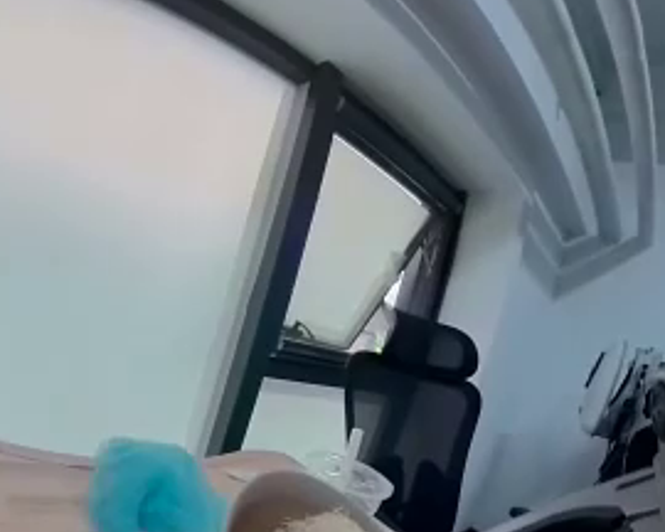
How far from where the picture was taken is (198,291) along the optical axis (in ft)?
3.007

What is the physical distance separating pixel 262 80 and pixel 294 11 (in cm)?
21.7

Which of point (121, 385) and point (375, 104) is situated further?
point (375, 104)

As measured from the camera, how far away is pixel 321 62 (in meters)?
1.082

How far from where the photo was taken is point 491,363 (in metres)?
1.481

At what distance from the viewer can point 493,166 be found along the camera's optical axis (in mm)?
1445

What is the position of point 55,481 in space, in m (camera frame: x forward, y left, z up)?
(0.311, 0.324, -0.260)

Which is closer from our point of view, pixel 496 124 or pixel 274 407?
pixel 274 407

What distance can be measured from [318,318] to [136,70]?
3.551ft

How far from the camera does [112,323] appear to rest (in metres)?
0.744

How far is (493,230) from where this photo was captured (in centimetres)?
160.1

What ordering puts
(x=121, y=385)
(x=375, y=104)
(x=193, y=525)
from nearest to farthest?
(x=193, y=525)
(x=121, y=385)
(x=375, y=104)

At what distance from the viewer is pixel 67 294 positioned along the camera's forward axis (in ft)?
2.186

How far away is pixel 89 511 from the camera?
27.8cm

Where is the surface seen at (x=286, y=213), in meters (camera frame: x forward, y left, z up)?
(0.997, 0.116, 0.142)

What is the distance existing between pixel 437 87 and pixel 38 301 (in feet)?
3.875

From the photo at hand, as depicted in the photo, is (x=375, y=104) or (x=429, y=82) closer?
(x=429, y=82)

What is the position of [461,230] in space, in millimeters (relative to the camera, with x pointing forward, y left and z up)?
(1683, -556, 159)

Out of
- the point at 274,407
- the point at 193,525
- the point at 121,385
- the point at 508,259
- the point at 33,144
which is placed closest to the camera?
the point at 193,525

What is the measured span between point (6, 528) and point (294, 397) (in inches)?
39.23

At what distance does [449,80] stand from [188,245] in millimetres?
866

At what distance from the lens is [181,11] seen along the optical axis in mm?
824

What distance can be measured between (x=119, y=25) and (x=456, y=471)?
58.26 inches
